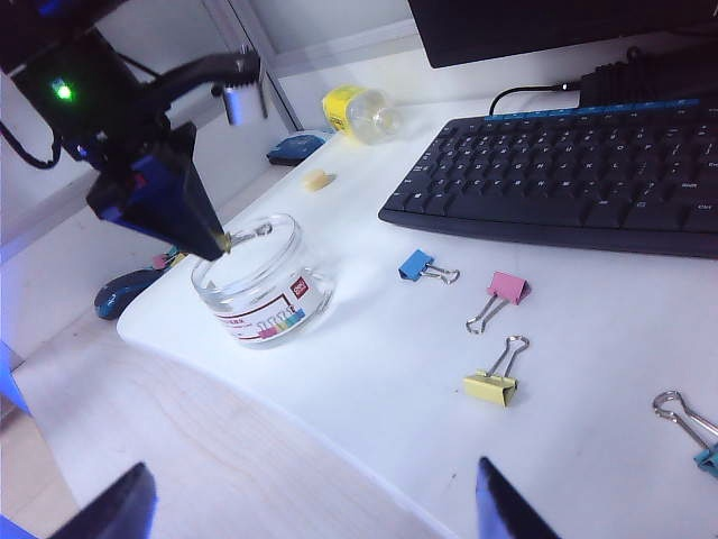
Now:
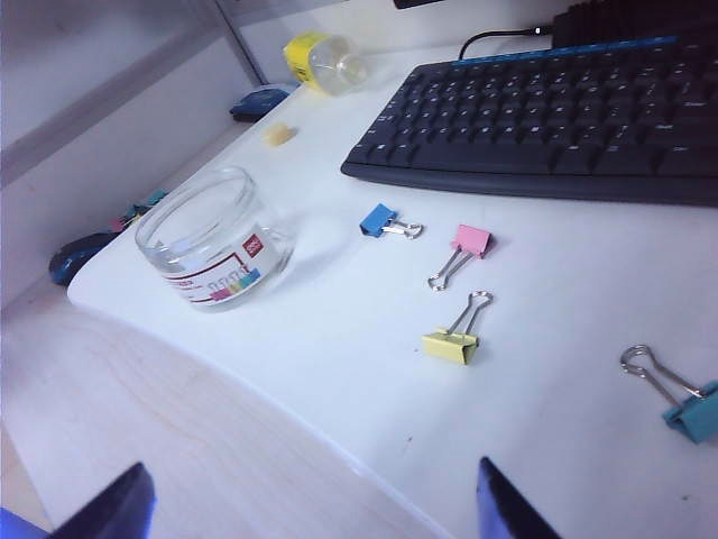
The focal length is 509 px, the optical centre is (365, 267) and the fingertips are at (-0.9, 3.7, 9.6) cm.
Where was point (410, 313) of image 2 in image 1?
[449, 355]
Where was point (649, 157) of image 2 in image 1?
[675, 213]
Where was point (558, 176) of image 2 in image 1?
[588, 229]
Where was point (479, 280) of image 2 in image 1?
[515, 325]
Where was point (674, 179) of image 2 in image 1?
[700, 234]
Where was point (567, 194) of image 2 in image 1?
[597, 246]
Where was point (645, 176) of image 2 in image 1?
[672, 231]
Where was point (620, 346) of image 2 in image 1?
[653, 392]
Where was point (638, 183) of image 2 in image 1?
[666, 237]
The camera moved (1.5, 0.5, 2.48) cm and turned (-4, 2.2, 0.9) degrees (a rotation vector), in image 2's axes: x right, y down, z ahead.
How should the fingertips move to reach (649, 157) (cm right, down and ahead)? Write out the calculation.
Same point in image 1: (675, 213)
Lens distortion: small
Without the rotation = (675, 213) rotated by (4, -2.2, -0.9) degrees = (651, 174)
Disparity in y = 174 - 157 = 17 px
Pixels from centre = 174 - 267 = -93 px
Depth = (focal length * move down - pixels from centre * move ahead) / disparity = (509 * 0.5 - (-93) * 2.48) / 17 = (254.5 - (-230.64)) / 17 = 485.14 / 17 = 28.5 cm
Right of the camera ~ 15.7 cm
Down from the camera ~ -6.1 cm
Offset = (right, down, depth) - fingertips = (15.7, -6.1, 28.5) - (-0.9, 3.7, 9.6) = (16.6, -9.8, 18.9) cm
Between the fingers? no
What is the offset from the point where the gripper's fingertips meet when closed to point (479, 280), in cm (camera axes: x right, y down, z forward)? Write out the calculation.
Same point in image 1: (515, 325)
Lens distortion: small
Without the rotation = (515, 325) rotated by (4, -2.2, -0.9) degrees = (494, 287)
Disparity in x = 494 - 479 = 15 px
Pixels from centre = 494 - 365 = 129 px
Depth = (focal length * move right - pixels from centre * move ahead) / disparity = (509 * 1.5 - 129 * 2.48) / 15 = (763.5 - 319.92) / 15 = 443.58 / 15 = 29.6 cm
Right of the camera = (x - centre x) * depth / focal length = (479 - 365) * 29.6 / 509 = 6.6 cm
Down from the camera = (y - centre y) * depth / focal length = (280 - 267) * 29.6 / 509 = 0.8 cm
Offset = (right, down, depth) - fingertips = (6.6, 0.8, 29.6) - (-0.9, 3.7, 9.6) = (7.5, -2.9, 20.0) cm
Between the fingers? no
